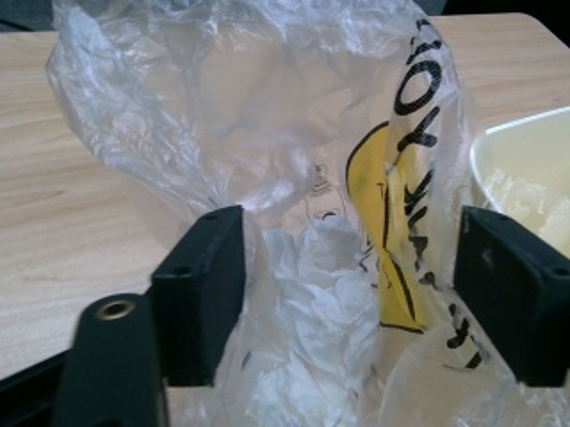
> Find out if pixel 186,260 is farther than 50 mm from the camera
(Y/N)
Y.
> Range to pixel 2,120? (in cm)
Its depth is about 29.2 cm.
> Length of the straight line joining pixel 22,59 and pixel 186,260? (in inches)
About 13.6 in, straight-line.
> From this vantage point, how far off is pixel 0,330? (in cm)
Its depth is about 21.5 cm.
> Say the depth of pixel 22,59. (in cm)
32.9 cm or so.
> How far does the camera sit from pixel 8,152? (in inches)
Pixel 8,152 sits about 11.0 in away.
